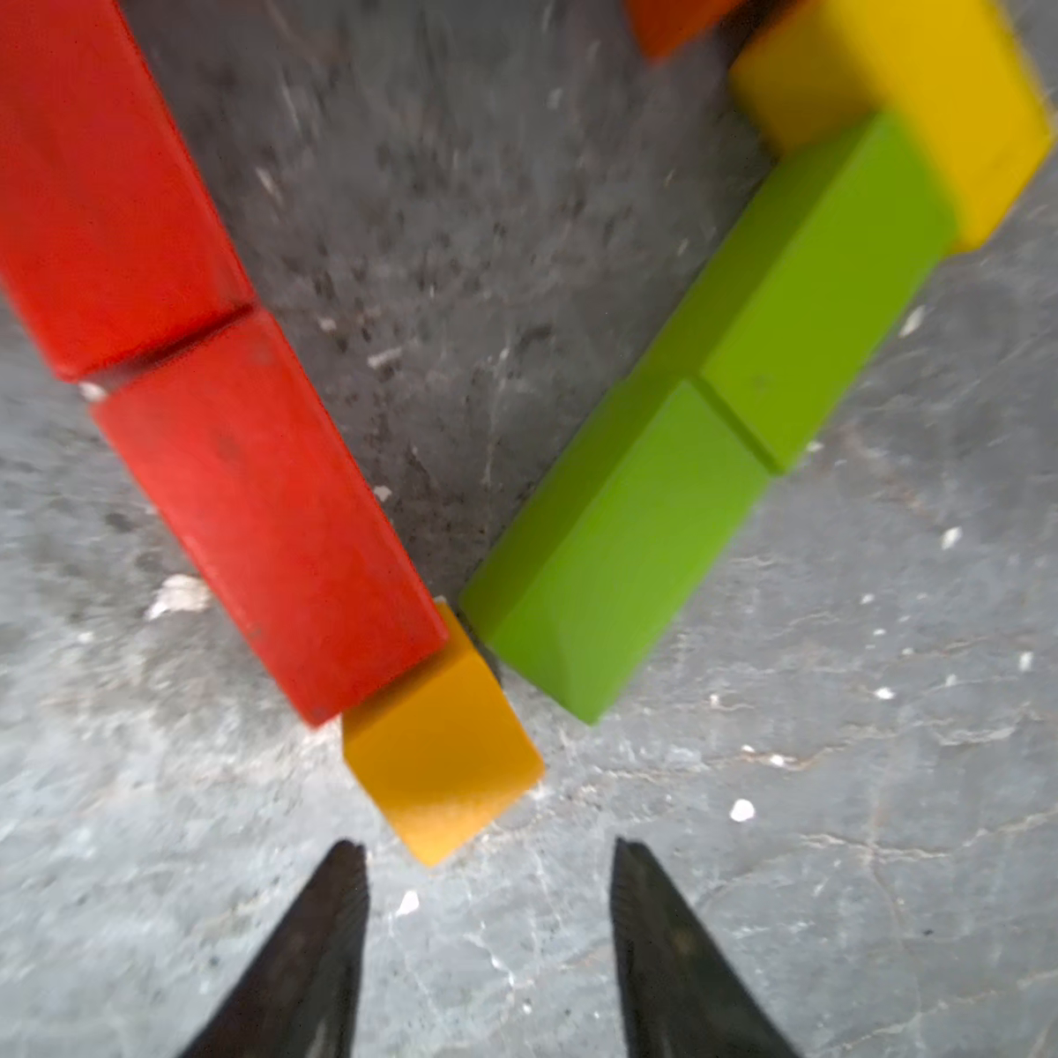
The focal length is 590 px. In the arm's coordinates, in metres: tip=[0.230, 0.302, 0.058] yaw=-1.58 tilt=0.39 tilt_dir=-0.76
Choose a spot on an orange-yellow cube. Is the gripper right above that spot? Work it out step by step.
Orange-yellow cube: at (443, 742)
Where the gripper would land: (483, 800)
Gap right in the image ≈ -0.007 m
Gap up in the image ≈ 0.012 m
Image right, in the arm's axes = (cos(yaw), sin(yaw)) = (cos(-1.58), sin(-1.58)) = (-0.009, -1.000)
Image up, in the arm's axes = (-sin(yaw), cos(yaw)) = (1.000, -0.009)
Move = gap right * image right + gap up * image up = -0.007 * (-0.009, -1.000) + 0.012 * (1.000, -0.009) = (0.012, 0.007) m
Goal = tip + move = (0.230, 0.302) + (0.012, 0.007) = (0.242, 0.309) m
Distance to move = sqrt(0.012^2 + 0.007^2) = 0.014 m
Lined up (within 0.02 m)? 0.014 < 0.02, so yes
